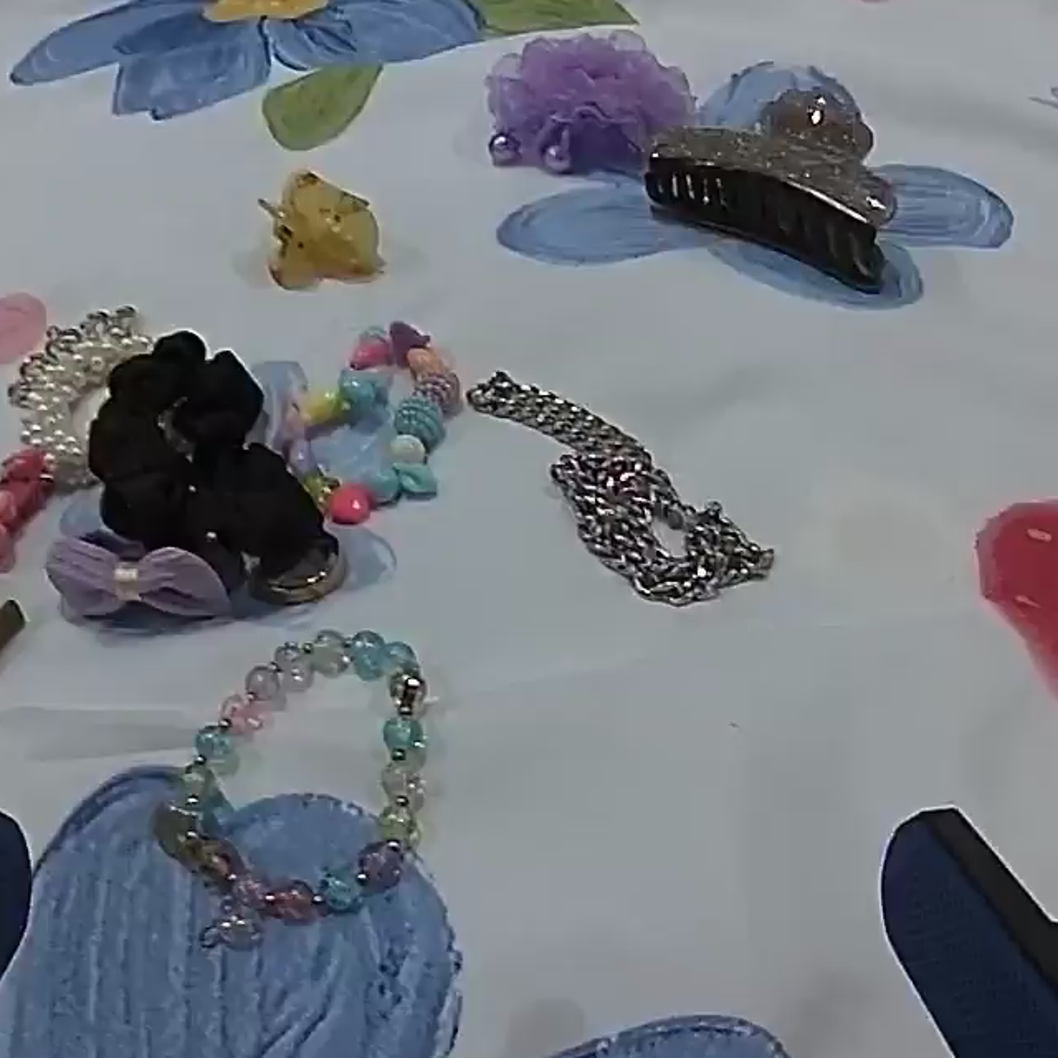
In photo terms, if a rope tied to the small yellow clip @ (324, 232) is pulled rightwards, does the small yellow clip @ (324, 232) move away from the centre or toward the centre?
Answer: toward the centre
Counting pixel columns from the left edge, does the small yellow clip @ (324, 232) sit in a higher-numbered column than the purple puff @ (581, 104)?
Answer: no
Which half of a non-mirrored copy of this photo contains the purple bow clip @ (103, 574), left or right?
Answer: left
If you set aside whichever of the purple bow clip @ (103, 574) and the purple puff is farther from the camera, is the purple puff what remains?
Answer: no
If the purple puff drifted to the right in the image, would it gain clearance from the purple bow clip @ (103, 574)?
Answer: yes
